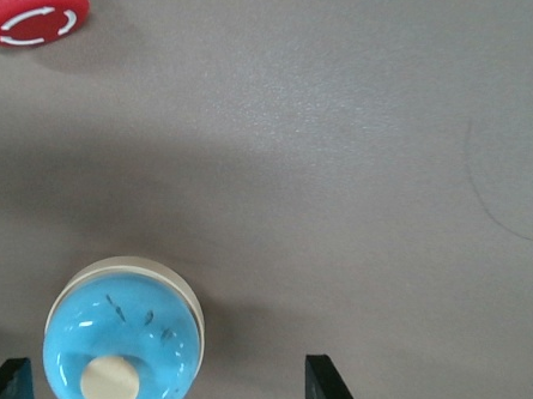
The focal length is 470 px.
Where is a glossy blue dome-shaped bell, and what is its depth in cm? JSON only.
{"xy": [122, 350], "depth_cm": 15.8}
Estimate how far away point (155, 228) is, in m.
0.19
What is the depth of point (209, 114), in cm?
18.3
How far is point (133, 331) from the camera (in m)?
0.16
